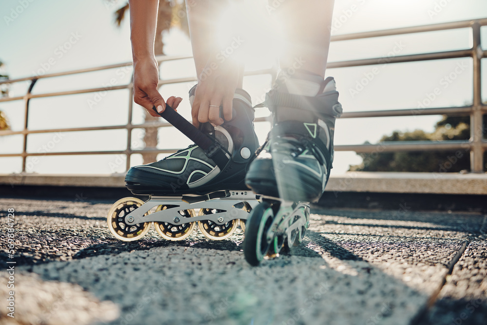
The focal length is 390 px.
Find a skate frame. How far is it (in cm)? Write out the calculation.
Pixel: (194, 204)
Endpoints: (125, 217), (257, 202)
Span in the image = sqrt((257 - 125)^2 + (217 - 202)^2) = 133 px
True span: about 24.0 cm
Depth = focal length * true span / span in the image = 390 * 24.0 / 133 = 70.4 cm
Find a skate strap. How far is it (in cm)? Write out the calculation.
Pixel: (195, 136)
Endpoints: (152, 106), (227, 162)
Span in the image = sqrt((227 - 152)^2 + (162 - 106)^2) = 94 px
True span: about 17.0 cm
Depth = focal length * true span / span in the image = 390 * 17.0 / 94 = 70.5 cm
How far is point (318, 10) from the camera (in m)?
0.631
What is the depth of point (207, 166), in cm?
70.6
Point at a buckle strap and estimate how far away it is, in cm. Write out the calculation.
Pixel: (306, 102)
Endpoints: (257, 105), (341, 106)
Span in the image = sqrt((341 - 257)^2 + (106 - 105)^2) = 84 px
True span: about 13.2 cm
Depth = focal length * true span / span in the image = 390 * 13.2 / 84 = 61.3 cm
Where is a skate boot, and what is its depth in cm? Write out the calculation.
Pixel: (290, 162)
Endpoints: (257, 264), (314, 75)
Span in the image = sqrt((314 - 257)^2 + (264 - 75)^2) = 197 px
True span: about 28.9 cm
Depth = focal length * true span / span in the image = 390 * 28.9 / 197 = 57.2 cm
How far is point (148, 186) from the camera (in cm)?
69.1
